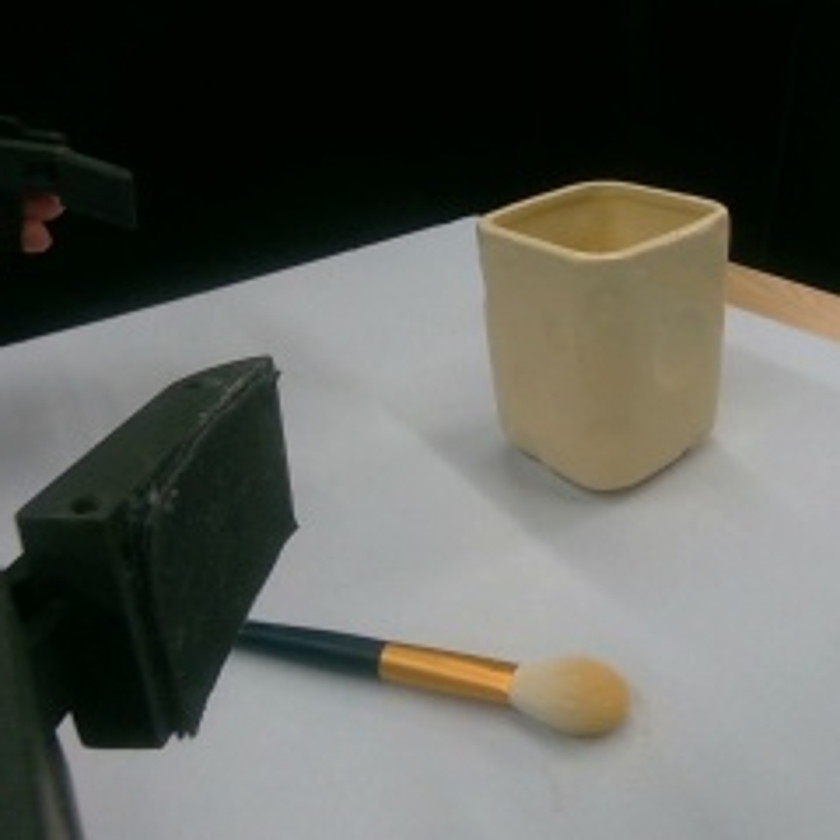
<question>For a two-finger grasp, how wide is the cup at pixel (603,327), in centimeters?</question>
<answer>9.9 cm.</answer>
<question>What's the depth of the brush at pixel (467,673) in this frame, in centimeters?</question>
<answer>24.1 cm.</answer>
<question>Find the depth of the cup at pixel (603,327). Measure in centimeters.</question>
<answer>28.2 cm.</answer>
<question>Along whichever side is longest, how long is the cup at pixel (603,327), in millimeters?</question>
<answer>141 mm.</answer>
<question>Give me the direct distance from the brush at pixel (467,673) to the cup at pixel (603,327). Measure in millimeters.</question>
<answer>130 mm.</answer>
